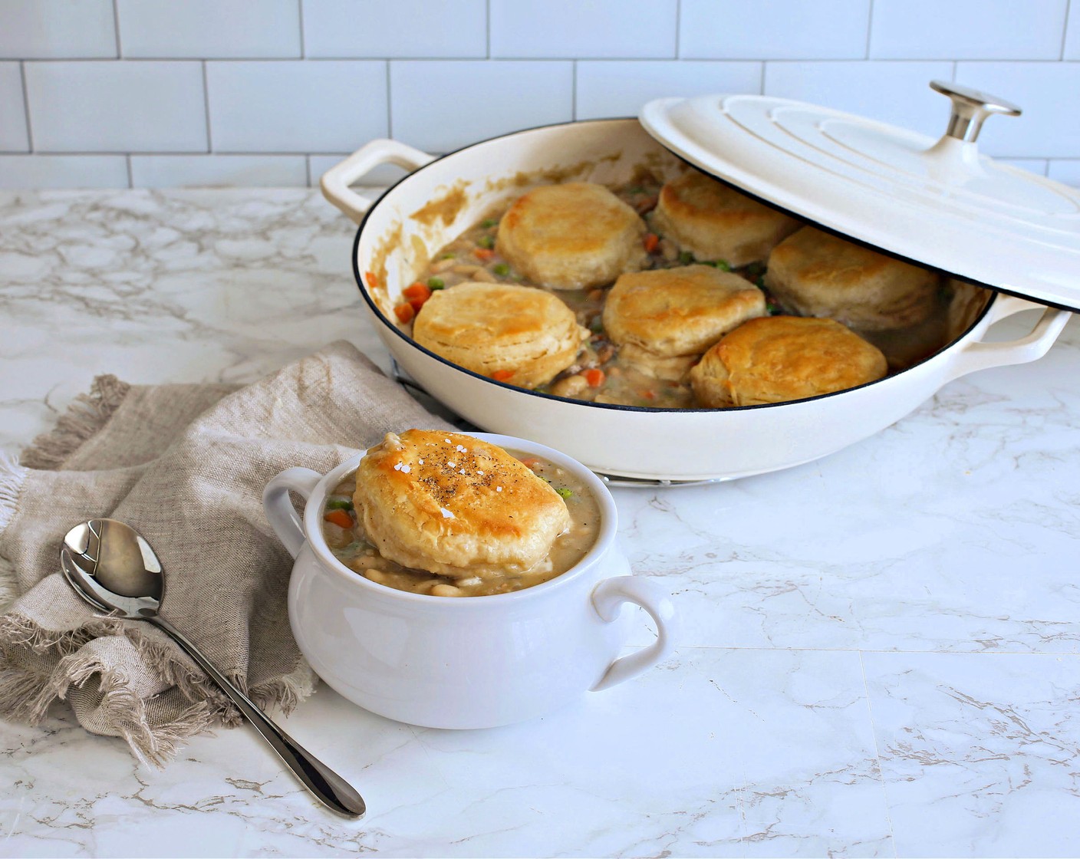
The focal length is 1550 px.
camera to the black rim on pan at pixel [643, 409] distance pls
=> Estimated at 0.647 m.
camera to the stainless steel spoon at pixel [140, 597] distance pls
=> Estimated at 0.601 m.
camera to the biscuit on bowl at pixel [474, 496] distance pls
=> Estimated at 0.548 m.
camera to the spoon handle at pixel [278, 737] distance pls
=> Estimated at 0.558 m.
